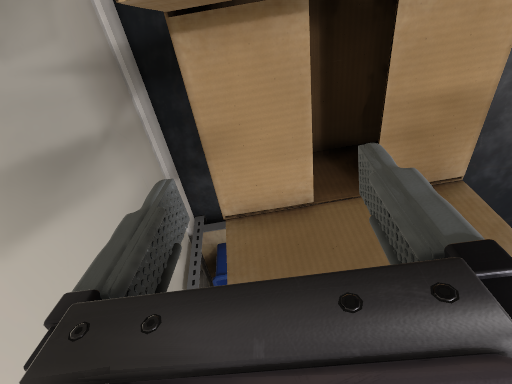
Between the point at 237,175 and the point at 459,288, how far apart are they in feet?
0.985

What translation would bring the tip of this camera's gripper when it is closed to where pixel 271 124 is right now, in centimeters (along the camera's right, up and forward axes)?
(1.1, 6.9, 15.6)

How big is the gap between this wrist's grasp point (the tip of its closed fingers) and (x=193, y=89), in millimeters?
174

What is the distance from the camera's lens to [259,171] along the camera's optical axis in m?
0.345

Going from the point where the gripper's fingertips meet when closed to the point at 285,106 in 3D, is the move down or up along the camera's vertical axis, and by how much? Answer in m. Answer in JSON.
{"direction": "up", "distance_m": 0.085}

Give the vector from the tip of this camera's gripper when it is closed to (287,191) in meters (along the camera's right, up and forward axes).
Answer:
(0.035, -0.003, 0.214)

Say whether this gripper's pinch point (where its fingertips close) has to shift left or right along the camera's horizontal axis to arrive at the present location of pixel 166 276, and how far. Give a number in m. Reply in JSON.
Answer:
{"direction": "left", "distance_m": 0.044}

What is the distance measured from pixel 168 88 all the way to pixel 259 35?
0.659m

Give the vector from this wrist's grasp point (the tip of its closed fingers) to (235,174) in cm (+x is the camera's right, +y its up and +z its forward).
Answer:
(-3.0, 1.7, 19.2)

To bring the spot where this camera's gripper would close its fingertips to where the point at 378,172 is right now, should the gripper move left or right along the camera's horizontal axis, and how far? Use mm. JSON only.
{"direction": "right", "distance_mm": 43}

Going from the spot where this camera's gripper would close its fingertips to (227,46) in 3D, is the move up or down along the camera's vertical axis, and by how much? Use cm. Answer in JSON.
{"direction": "up", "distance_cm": 12.9}

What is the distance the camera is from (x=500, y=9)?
264mm

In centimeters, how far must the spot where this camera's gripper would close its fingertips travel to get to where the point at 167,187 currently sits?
5.1

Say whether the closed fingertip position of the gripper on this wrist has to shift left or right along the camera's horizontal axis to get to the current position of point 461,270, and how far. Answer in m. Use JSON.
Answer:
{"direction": "right", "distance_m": 0.036}

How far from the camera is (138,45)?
768 mm

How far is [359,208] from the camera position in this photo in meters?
0.369

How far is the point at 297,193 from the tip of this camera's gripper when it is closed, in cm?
22.3

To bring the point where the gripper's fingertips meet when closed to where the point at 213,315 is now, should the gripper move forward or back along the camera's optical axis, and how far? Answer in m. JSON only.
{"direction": "back", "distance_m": 0.091}

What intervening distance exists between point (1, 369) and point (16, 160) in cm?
23.3

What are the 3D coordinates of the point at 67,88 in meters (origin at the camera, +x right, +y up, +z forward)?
(-0.319, 0.175, 0.485)
